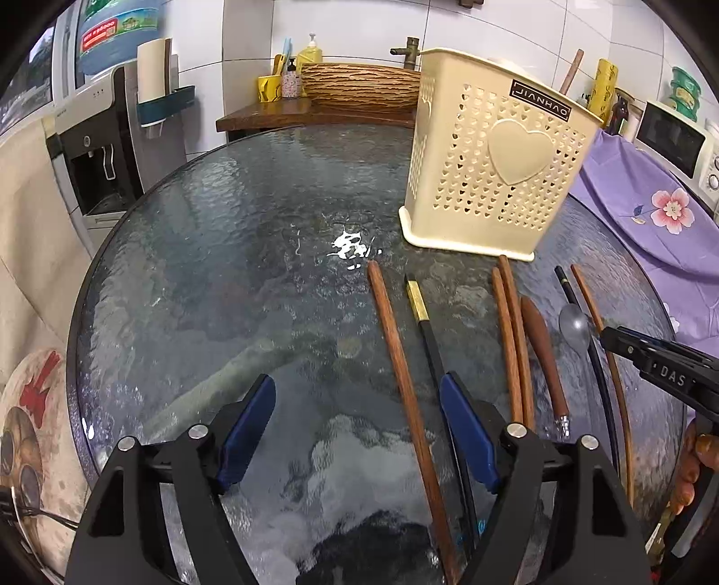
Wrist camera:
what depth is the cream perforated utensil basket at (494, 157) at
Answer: 0.155 m.
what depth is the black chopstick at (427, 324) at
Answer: 0.162 m.
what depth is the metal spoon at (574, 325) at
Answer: 0.161 m.
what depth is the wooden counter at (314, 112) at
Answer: 0.588 m.
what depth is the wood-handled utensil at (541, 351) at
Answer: 0.149 m.
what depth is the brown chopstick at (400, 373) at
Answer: 0.140 m.
